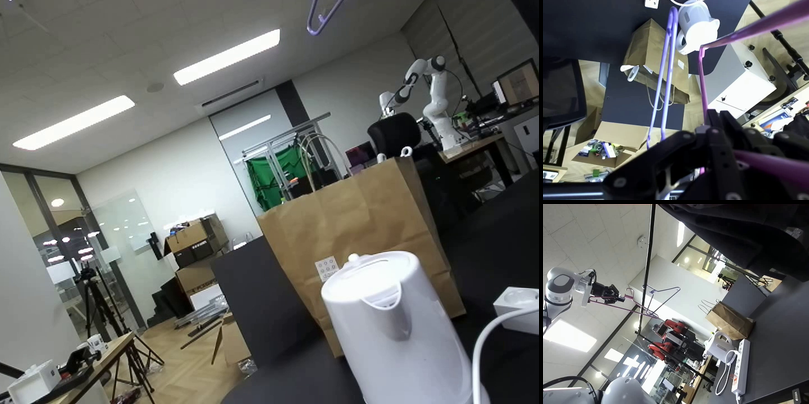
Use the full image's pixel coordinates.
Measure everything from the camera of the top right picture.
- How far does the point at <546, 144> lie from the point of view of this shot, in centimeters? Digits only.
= 266.0
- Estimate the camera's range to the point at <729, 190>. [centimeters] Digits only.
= 7.2
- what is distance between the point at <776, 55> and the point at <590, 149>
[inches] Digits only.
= 93.2
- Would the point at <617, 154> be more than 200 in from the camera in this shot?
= no
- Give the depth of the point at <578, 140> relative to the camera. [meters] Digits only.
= 2.409
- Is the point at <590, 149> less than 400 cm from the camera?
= yes
